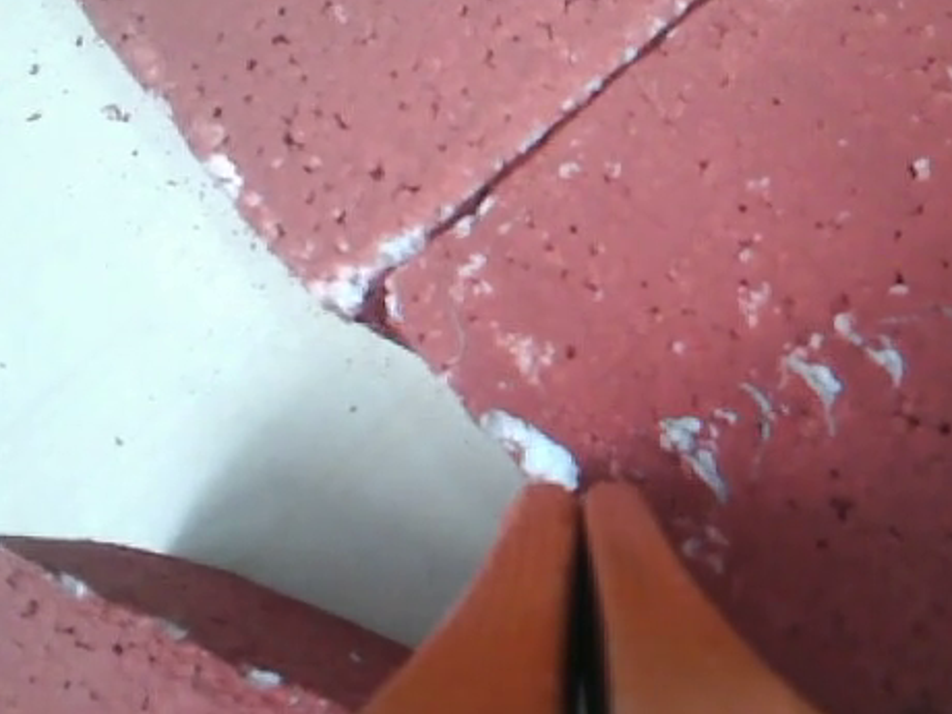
Input: Left or right: where is the back brick near (427, 9) relative to the jaws?
Output: left
Input: Is the closest approach of the TCP's axis to the askew brick near (54, 708) within 30 millimetres? Write 1 for yes and 0 for no.
Output: 0
Input: How far does the hand have to reach forward to get level with the back brick near (427, 9)? (Unit: mm) Leave out the unit.
Output: 52
